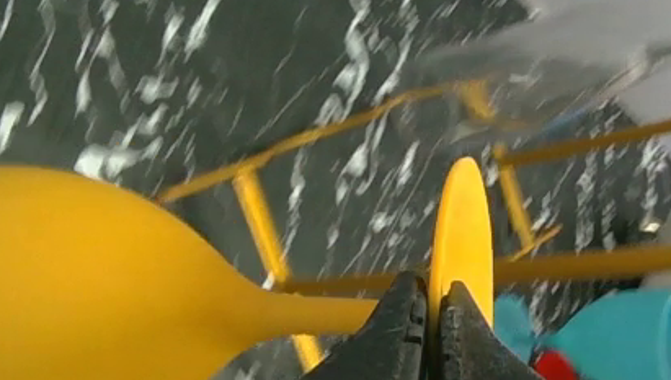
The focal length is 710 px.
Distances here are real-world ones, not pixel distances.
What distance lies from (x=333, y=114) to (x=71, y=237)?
0.351 metres

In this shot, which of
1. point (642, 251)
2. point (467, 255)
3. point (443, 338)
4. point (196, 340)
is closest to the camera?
point (443, 338)

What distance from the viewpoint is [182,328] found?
174mm

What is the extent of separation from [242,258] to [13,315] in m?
0.288

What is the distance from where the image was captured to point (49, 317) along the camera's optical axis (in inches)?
6.62

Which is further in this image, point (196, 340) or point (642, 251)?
point (642, 251)

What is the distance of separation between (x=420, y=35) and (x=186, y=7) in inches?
8.26

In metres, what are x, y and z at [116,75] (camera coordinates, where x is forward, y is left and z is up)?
(0.418, 0.120, 0.064)

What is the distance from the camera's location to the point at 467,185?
15.4 centimetres

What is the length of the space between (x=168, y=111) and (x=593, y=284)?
48.4 cm

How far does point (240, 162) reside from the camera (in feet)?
1.511

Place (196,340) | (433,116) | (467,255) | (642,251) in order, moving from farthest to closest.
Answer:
(433,116), (642,251), (196,340), (467,255)

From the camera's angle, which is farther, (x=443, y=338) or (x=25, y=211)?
(x=25, y=211)

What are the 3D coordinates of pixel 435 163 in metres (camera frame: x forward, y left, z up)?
(0.579, -0.083, 0.021)

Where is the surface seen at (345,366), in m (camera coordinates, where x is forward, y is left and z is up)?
(0.095, -0.002, -0.024)

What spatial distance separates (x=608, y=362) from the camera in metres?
0.493

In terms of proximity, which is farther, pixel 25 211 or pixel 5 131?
pixel 5 131

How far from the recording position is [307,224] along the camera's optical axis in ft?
1.607

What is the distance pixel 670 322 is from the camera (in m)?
0.520

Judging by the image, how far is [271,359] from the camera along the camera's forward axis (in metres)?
0.457

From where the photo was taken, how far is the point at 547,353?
0.638 metres

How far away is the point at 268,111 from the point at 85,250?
312 mm

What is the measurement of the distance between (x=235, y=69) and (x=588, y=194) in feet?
1.416
